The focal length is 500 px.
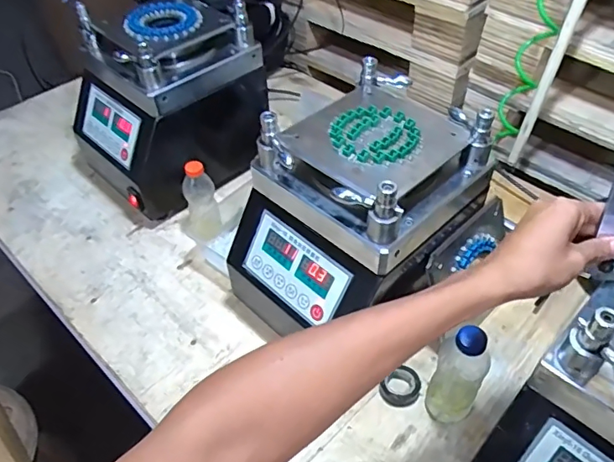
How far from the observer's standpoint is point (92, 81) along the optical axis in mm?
862

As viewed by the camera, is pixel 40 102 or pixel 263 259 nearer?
pixel 263 259

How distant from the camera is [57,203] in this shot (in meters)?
0.94

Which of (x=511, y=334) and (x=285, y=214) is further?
(x=511, y=334)

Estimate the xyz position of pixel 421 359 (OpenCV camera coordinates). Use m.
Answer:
(0.159, 0.178, 0.675)

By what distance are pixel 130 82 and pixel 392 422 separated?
63.4 centimetres

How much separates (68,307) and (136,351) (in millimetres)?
146

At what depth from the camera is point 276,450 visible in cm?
32.1

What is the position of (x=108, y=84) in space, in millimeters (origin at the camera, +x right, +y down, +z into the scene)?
(-328, -241, 848)

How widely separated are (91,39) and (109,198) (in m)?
0.28

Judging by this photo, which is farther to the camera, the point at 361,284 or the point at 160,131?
the point at 160,131

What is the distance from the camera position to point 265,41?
1.18 m

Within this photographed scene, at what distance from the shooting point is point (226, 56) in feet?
2.73

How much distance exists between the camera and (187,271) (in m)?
0.81

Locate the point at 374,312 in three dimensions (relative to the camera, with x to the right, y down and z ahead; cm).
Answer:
(5.2, 6.3, 37.9)

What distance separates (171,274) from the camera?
802 millimetres

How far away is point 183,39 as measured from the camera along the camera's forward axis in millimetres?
797

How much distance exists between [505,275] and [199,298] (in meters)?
0.50

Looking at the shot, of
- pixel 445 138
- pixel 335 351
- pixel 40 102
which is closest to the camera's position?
pixel 335 351

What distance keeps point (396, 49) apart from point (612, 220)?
2.701 feet

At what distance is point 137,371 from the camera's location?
68.4cm

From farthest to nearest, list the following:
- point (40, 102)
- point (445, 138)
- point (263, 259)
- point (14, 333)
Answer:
point (14, 333) > point (40, 102) > point (263, 259) > point (445, 138)

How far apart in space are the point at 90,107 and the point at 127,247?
25.2cm
